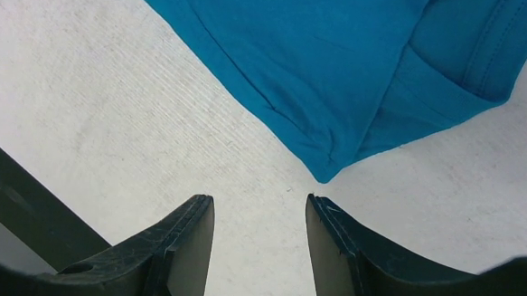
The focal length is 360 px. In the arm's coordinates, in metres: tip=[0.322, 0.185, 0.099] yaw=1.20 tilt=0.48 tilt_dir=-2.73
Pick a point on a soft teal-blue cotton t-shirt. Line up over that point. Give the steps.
Soft teal-blue cotton t-shirt: at (362, 42)
Going straight down, the gripper lands at: (306, 112)
Error right in the image ≈ 0.028 m
Error up in the image ≈ 0.045 m
Image right, in the arm's axes = (cos(yaw), sin(yaw)) = (cos(1.20), sin(1.20)) = (0.362, 0.932)
Image up, in the arm's axes = (-sin(yaw), cos(yaw)) = (-0.932, 0.362)
Move = error right × image right + error up × image up = 0.028 × (0.362, 0.932) + 0.045 × (-0.932, 0.362) = (-0.032, 0.042) m
New position = tip + move = (0.322, 0.185) + (-0.032, 0.042) = (0.290, 0.227) m
Distance to move = √((-0.032)² + 0.042²) = 0.053 m
Lined up to begin with (within 0.02 m)? 0.053 ≥ 0.02, so no
